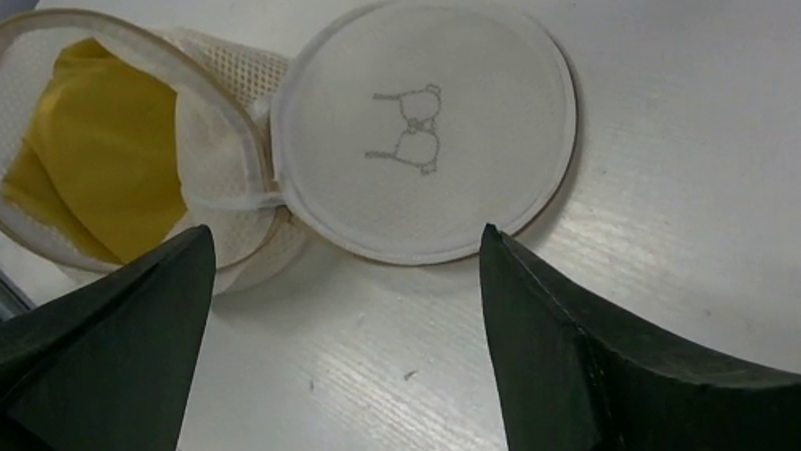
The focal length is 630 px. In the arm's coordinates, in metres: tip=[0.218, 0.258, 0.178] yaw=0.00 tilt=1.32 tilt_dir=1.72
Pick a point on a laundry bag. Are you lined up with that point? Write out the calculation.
Laundry bag: at (419, 125)
Where the gripper would land if it went straight down: (552, 337)
Gap right in the image ≈ -0.055 m
Gap up in the image ≈ 0.114 m
Image right, in the arm's axes = (cos(yaw), sin(yaw)) = (cos(0.00), sin(0.00)) = (1.000, 0.000)
Image up, in the arm's axes = (-sin(yaw), cos(yaw)) = (0.000, 1.000)
Move = gap right × image right + gap up × image up = -0.055 × (1.000, 0.000) + 0.114 × (0.000, 1.000) = (-0.055, 0.114) m
Target = tip + move = (0.218, 0.258) + (-0.055, 0.114) = (0.163, 0.372) m
Distance to move = √((-0.055)² + 0.114²) = 0.127 m
Lined up (within 0.02 m)? 0.127 ≥ 0.02, so no
